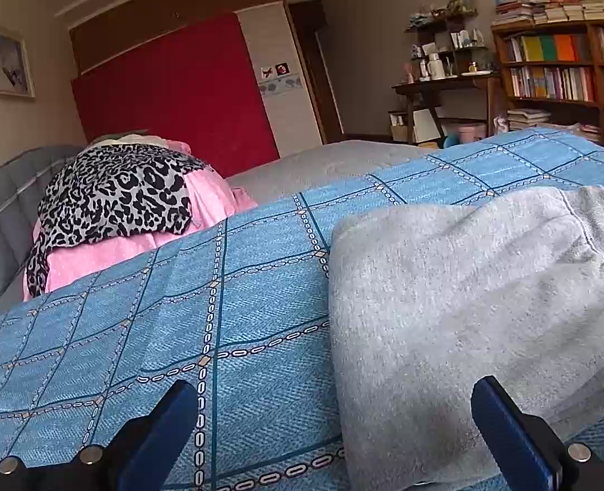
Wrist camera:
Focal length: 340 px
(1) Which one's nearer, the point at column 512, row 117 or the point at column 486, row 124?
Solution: The point at column 512, row 117
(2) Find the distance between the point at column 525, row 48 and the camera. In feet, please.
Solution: 5.6 feet
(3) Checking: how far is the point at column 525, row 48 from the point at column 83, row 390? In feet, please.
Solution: 8.9 feet
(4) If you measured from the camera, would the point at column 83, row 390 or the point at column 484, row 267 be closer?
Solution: The point at column 484, row 267
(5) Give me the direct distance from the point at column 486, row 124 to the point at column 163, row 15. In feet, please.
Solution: 11.1 feet
